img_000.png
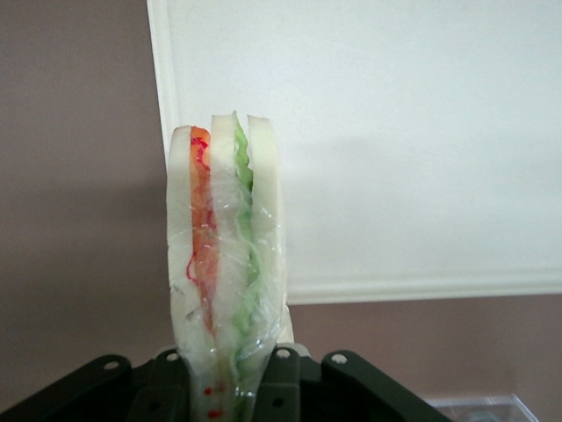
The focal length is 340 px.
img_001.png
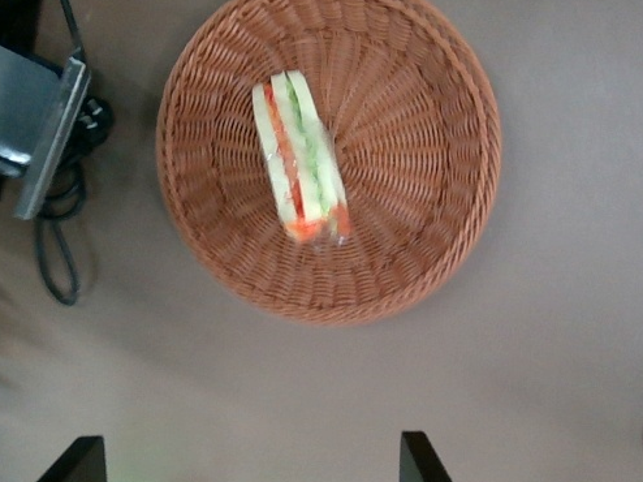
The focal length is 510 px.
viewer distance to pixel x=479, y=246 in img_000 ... 29.5 centimeters
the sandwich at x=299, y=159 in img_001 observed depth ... 38.7 centimeters
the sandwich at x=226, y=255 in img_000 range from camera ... 13.0 centimeters
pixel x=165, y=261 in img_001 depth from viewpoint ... 53.9 centimeters
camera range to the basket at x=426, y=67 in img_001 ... 43.1 centimeters
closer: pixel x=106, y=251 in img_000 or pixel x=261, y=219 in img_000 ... Pixel x=261, y=219 in img_000
